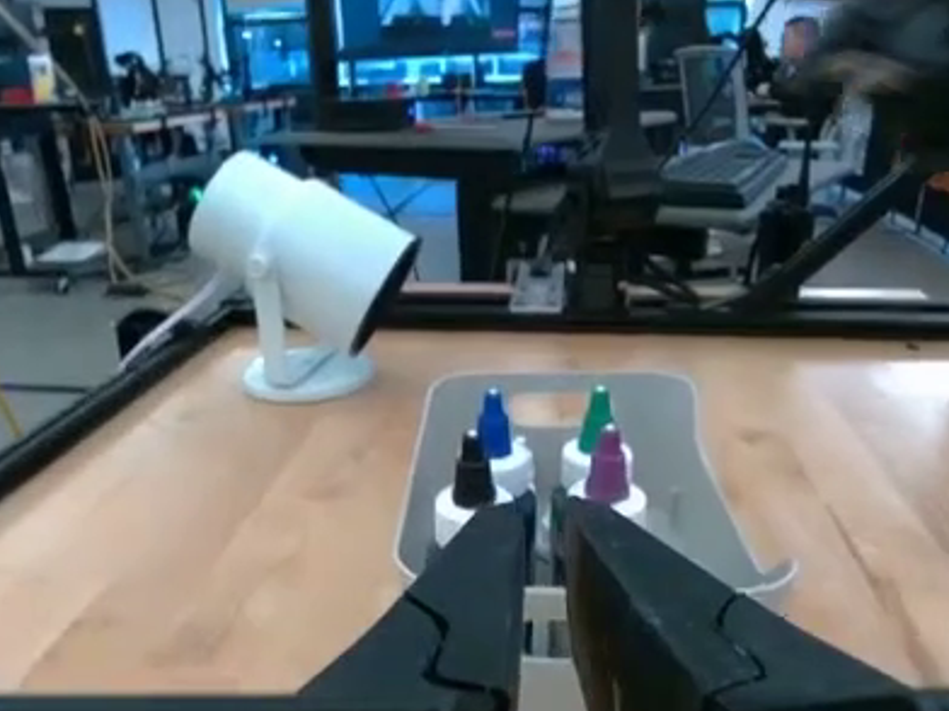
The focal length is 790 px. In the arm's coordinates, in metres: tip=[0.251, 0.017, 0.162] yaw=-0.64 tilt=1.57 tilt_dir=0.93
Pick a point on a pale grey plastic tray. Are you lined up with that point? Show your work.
Pale grey plastic tray: at (693, 528)
Spot straight below the gripper: below the image
Error right in the image ≈ 0.107 m
Error up in the image ≈ 0.258 m
Image right, in the arm's axes = (cos(yaw), sin(yaw)) = (cos(-0.64), sin(-0.64)) = (0.802, -0.597)
Image up, in the arm's axes = (-sin(yaw), cos(yaw)) = (0.597, 0.802)
Move = error right × image right + error up × image up = 0.107 × (0.802, -0.597) + 0.258 × (0.597, 0.802) = (0.240, 0.143) m
Goal = tip + move = (0.251, 0.017) + (0.240, 0.143) = (0.491, 0.160) m
Length of the move = √(0.240² + 0.143²) = 0.279 m
Lined up (within 0.02 m)? 0.279 ≥ 0.02, so no
